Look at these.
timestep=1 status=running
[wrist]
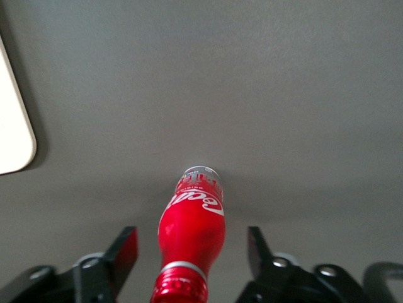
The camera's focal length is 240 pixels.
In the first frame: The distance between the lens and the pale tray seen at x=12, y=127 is 10.9 inches.
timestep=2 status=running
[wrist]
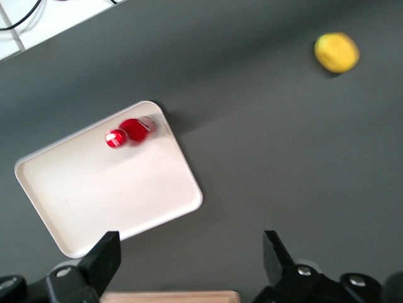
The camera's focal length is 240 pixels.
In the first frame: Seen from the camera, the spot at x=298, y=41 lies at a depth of 10.0 inches.
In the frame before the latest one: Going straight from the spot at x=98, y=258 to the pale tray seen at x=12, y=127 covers 9.9 inches.
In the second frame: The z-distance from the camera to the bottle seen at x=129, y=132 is 18.2 inches.
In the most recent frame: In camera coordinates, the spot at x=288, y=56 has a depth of 19.8 inches.
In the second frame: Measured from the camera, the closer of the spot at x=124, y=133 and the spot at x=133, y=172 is the spot at x=124, y=133.
